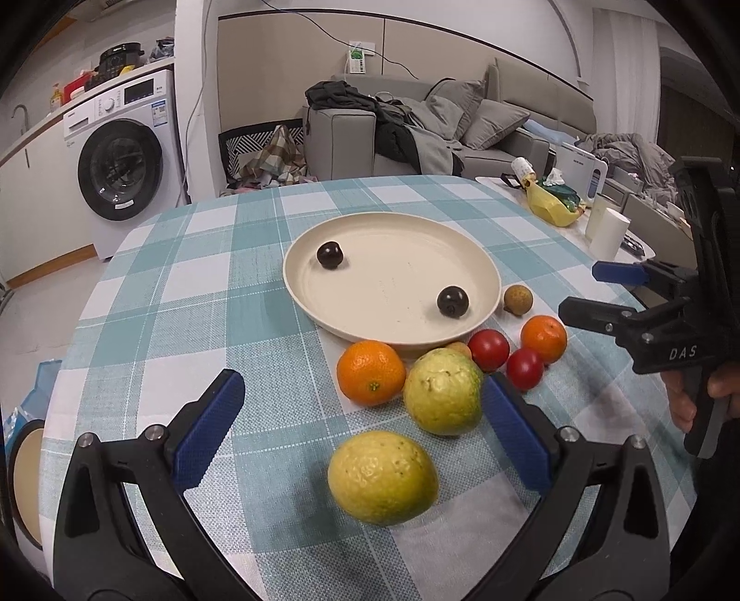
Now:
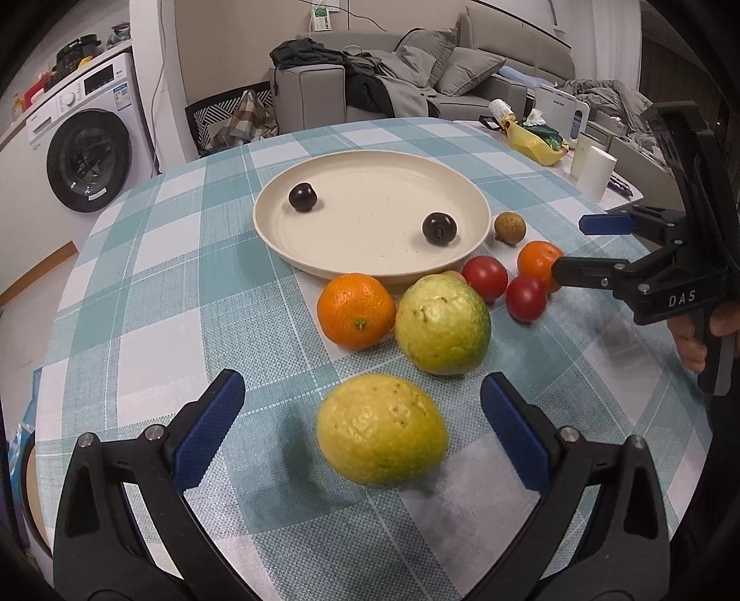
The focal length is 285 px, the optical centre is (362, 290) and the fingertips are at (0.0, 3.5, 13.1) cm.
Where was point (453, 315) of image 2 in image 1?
[454, 387]
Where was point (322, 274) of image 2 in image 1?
[343, 335]
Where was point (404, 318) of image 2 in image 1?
[412, 385]
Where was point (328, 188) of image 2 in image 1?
[353, 247]
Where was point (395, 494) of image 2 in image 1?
[388, 532]
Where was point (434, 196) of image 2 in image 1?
[452, 264]
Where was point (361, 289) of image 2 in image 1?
[378, 356]
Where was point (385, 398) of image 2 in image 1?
[390, 453]
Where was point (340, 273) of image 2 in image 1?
[360, 338]
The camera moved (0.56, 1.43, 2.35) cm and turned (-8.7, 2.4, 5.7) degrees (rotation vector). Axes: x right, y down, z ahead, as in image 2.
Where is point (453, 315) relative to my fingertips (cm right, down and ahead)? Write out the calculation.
Match in image 1: (454, 387)
Lens distortion: too large to triangulate
Depth by eye ≈ 13.4 cm
Right of the camera = (x − centre x) × depth / focal length = (453 − 362) × 13.4 / 285 = 4.3 cm
Down from the camera = (y − centre y) × depth / focal length = (315 − 290) × 13.4 / 285 = 1.2 cm
From the fingertips = (right, down, depth) − fingertips = (4.3, 1.2, 13.4) − (0.0, 3.5, 13.1) = (4.3, -2.3, 0.3) cm
Would closing now pinch that exact spot? no
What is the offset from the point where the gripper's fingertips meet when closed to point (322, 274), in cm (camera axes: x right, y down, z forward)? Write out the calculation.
Match in image 1: (343, 335)
Lens distortion: small
Corrected for the turn = (343, 335) rotated by (8.7, -2.4, -5.7) degrees = (334, 294)
Shift in y = 294 − 274 = 20 px
Pixels from centre = 294 − 290 = 4 px
Depth = (focal length × move down − pixels from centre × move ahead) / shift = (285 × 1.43 − 4 × 2.35) / 20 = (407.55 − 9.4) / 20 = 398.15 / 20 = 19.9 cm
Right of the camera = (x − centre x) × depth / focal length = (322 − 362) × 19.9 / 285 = -2.8 cm
Down from the camera = (y − centre y) × depth / focal length = (274 − 290) × 19.9 / 285 = -1.1 cm
From the fingertips = (right, down, depth) − fingertips = (-2.8, -1.1, 19.9) − (0.0, 3.5, 13.1) = (-2.8, -4.6, 6.8) cm
Would closing now pinch that exact spot? no
